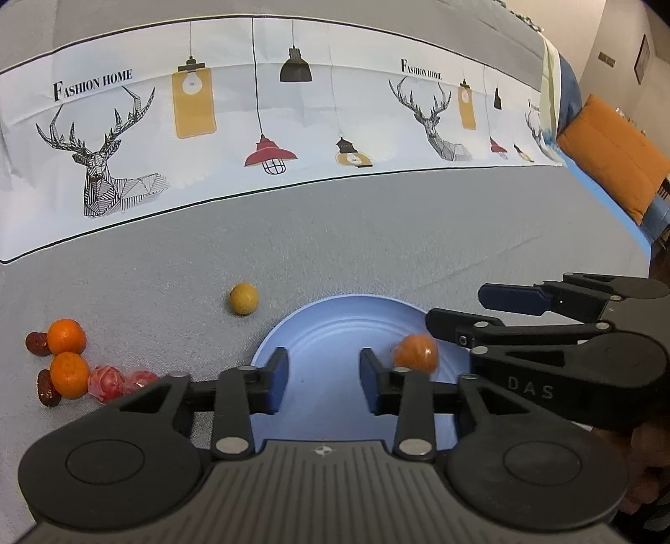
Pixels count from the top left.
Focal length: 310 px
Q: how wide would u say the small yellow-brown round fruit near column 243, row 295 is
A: roughly 0.026 metres
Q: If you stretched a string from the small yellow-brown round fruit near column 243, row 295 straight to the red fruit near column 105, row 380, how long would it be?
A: roughly 0.141 metres
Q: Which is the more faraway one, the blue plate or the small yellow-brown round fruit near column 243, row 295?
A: the small yellow-brown round fruit
